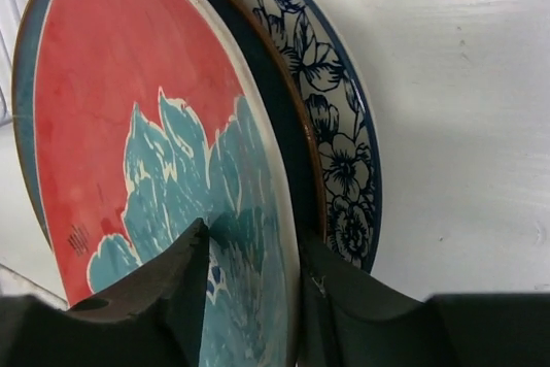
Give the horizontal offset in the image from the fingertips to the blue-patterned plate near 321,68. Roughly is fine.
Answer:
right: 1 in
